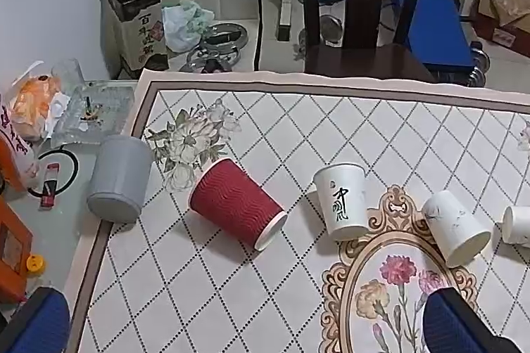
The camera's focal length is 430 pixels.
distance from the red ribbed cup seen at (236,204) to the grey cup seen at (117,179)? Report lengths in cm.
16.4
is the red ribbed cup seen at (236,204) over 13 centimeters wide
no
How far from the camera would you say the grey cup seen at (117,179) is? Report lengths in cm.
56.3
